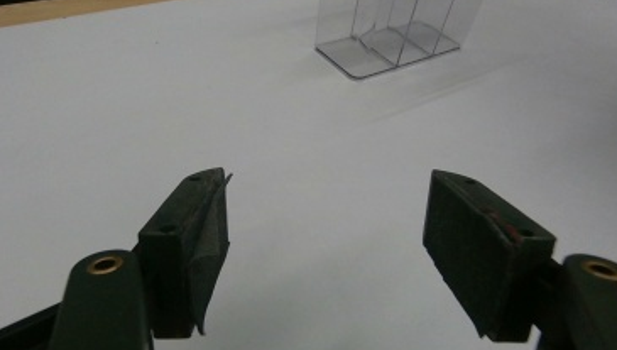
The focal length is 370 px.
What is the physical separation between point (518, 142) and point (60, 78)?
1.056 feet

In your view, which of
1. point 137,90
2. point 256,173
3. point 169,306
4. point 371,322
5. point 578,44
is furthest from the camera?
point 578,44

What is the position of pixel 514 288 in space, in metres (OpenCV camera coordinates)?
(0.039, 0.022, 0.071)

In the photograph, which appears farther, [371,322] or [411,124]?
[411,124]

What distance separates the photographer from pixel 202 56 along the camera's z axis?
0.289 meters

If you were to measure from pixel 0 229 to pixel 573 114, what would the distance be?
0.376m

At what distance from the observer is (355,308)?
162 millimetres

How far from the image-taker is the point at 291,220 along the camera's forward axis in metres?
0.190

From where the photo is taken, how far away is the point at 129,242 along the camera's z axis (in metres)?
0.170

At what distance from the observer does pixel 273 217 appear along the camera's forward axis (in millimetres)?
190

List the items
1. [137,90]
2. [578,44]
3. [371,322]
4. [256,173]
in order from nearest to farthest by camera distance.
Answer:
[371,322] < [256,173] < [137,90] < [578,44]

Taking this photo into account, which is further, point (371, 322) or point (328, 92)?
point (328, 92)

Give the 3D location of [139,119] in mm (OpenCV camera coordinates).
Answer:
(-109, -36, 231)

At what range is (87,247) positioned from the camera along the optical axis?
0.544ft

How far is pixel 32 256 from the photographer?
16.0 cm

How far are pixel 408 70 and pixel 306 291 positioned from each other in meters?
0.215

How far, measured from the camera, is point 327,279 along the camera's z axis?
0.170m

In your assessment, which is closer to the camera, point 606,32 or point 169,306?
point 169,306

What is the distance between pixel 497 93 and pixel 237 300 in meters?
0.256

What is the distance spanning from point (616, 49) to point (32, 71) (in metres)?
0.513

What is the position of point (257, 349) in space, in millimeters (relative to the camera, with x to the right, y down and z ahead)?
(-20, 70, 145)

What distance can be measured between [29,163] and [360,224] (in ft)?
0.608

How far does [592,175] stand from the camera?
9.49 inches
